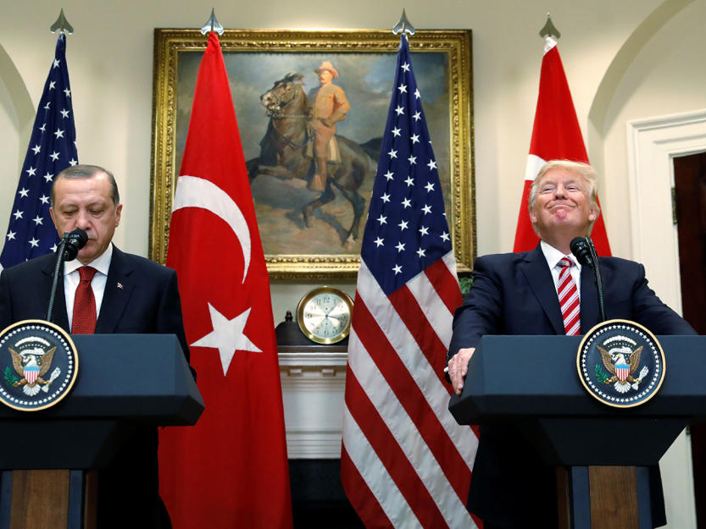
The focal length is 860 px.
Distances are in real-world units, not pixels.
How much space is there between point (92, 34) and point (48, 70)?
1.09ft

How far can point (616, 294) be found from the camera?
244 cm

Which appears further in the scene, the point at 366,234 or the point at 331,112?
the point at 331,112

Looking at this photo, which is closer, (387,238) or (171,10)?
(387,238)

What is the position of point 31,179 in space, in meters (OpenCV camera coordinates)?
(-1.58, -0.42, 4.25)

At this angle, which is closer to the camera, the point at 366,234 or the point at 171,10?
the point at 366,234

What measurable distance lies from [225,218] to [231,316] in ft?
1.56

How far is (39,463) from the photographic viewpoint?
1.87 m

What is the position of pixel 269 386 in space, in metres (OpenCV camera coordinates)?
(-0.37, 0.55, 3.86)

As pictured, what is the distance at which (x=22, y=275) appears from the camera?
2.43 m

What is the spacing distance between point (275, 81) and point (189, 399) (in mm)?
3277

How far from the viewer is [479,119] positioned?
194 inches

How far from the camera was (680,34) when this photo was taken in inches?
191

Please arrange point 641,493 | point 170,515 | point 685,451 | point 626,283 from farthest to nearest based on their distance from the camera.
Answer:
point 685,451 → point 170,515 → point 626,283 → point 641,493

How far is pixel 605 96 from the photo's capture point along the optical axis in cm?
488

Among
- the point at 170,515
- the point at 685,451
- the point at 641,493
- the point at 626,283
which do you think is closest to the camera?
the point at 641,493

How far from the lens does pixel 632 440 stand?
6.13 ft

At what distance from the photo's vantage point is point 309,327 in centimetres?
444

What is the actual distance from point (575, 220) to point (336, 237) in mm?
2298

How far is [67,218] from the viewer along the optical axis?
253cm

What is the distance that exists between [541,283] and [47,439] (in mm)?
1358

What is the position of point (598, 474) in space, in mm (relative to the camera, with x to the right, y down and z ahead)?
(537, 459, 1877)

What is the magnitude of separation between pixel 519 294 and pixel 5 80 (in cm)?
364
